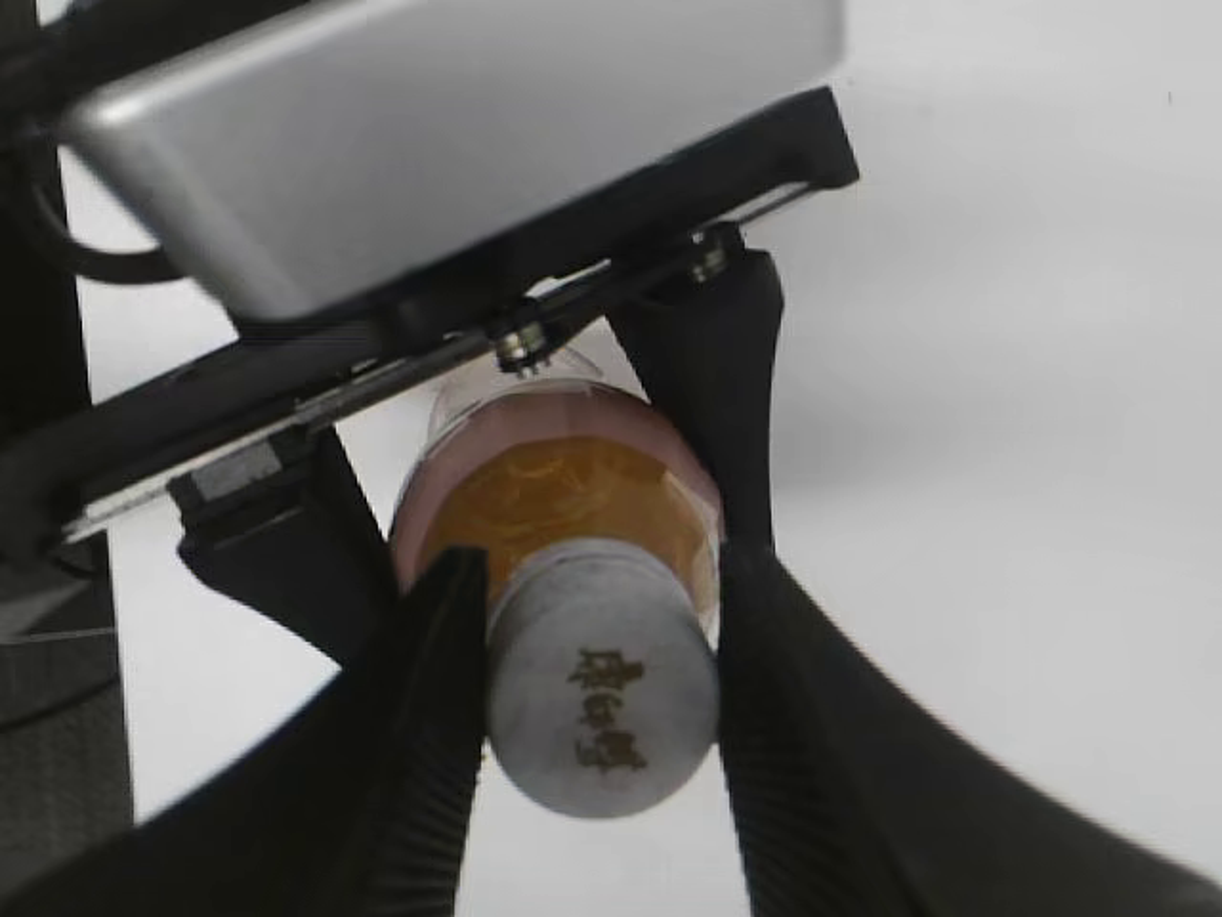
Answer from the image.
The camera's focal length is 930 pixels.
The span of the white cap at (600, 658) from edge to edge is 27 mm.
Looking through the camera, the bottle at (554, 472) is about 150 mm away.
A straight line from the white cap at (600, 658) to the bottle at (554, 472) would be 45 mm long.
